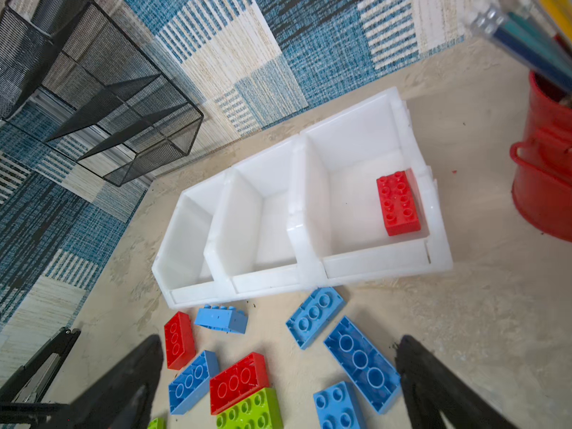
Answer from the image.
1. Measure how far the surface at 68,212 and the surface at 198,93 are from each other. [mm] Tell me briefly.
I'd say 495 millimetres.
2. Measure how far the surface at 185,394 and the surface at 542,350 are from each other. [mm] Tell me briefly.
I'd say 337 millimetres.
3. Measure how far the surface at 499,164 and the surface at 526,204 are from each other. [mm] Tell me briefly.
I'd say 61 millimetres.
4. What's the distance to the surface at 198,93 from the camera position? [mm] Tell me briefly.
I'd estimate 551 millimetres.
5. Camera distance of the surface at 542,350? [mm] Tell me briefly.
I'd estimate 170 millimetres.
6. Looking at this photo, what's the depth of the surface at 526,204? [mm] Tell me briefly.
Its depth is about 201 millimetres.
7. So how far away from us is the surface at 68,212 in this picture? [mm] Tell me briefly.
The depth is 662 millimetres.
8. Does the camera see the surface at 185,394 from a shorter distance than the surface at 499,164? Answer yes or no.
No.
